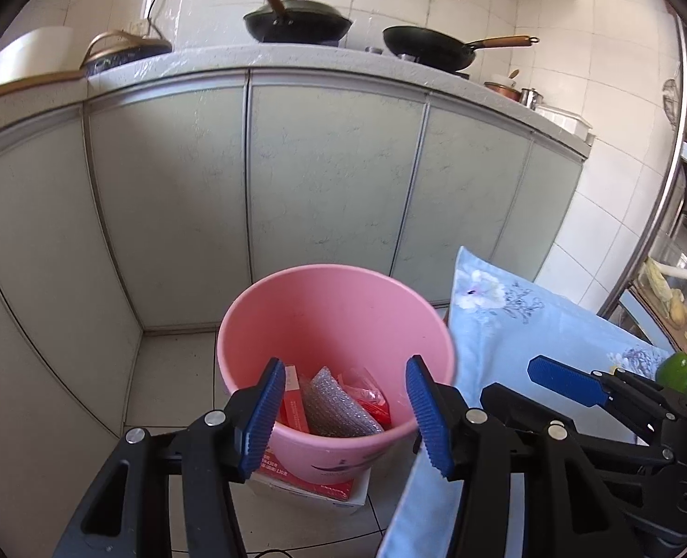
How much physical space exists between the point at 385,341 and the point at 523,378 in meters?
0.179

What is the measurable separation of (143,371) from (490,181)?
1.165m

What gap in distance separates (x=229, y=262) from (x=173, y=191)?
233mm

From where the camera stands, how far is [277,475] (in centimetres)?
33.6

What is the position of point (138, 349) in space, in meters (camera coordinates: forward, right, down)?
(0.698, -0.635, 0.211)

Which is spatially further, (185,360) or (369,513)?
(185,360)

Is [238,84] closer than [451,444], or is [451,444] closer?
[451,444]

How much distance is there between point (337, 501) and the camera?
1.102 feet

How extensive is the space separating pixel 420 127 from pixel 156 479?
717 mm

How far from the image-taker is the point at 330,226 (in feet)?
2.297

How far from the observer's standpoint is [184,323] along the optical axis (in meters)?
0.761

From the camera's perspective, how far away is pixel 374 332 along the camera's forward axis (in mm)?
367

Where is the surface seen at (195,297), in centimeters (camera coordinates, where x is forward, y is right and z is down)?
(71.7, -40.8, 4.7)

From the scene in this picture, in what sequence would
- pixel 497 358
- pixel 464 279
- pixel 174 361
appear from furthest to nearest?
pixel 174 361
pixel 464 279
pixel 497 358

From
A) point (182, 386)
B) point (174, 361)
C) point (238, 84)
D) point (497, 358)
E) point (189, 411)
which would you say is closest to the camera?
point (497, 358)

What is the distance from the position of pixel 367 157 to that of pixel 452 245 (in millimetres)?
407

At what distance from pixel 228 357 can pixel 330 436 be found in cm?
18.7

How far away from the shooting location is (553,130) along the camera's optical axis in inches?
25.02

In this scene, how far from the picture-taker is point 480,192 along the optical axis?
29.35 inches

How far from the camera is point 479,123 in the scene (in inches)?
23.83

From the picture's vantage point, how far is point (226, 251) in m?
0.661

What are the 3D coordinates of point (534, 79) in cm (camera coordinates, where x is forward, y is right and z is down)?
(85.8, 87.7, -94.5)

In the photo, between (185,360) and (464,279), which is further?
(185,360)
